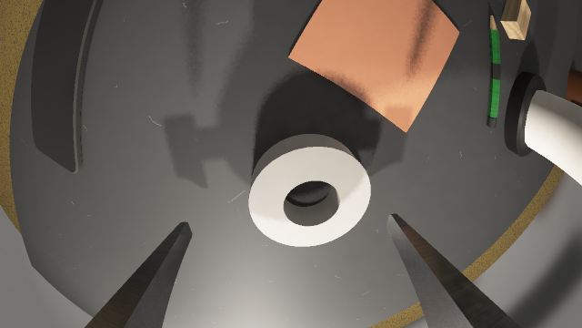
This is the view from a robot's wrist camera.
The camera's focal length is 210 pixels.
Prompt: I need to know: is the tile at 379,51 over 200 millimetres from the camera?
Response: nope

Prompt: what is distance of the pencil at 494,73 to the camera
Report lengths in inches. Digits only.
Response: 3.7

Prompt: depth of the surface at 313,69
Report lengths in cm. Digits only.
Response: 9.7

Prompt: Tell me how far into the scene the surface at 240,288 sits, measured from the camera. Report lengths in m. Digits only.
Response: 0.180

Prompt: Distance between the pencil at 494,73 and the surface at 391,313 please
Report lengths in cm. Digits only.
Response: 38.3

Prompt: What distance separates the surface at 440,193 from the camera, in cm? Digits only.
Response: 14.7

